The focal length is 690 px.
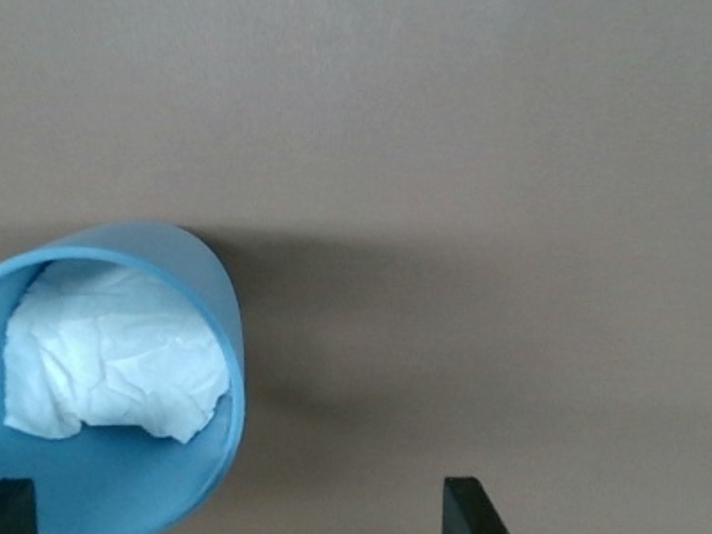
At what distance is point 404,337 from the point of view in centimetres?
27.9

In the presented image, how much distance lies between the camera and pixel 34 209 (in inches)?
9.86

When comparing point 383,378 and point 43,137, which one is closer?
point 43,137

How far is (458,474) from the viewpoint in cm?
29.6

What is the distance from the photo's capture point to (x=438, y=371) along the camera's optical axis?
0.932ft

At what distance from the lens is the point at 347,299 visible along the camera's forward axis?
27.3 cm

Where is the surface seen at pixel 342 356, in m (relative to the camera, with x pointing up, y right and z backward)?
(-0.036, -0.006, -0.278)

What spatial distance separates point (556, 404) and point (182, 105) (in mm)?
191

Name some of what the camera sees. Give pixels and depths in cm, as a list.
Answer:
- white scrap [109,369]: 21.0 cm

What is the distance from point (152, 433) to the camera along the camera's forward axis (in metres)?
0.215

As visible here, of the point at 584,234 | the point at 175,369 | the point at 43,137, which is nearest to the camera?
the point at 175,369

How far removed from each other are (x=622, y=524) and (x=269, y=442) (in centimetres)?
15.4

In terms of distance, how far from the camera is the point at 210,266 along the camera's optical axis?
22.9 centimetres

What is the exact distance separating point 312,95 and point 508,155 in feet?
0.255

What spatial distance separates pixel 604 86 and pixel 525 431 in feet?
0.460

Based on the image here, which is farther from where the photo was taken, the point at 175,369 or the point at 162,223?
the point at 162,223

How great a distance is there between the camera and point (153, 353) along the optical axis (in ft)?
0.691

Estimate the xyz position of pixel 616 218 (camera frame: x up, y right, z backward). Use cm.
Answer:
(1.9, 10.0, -27.7)
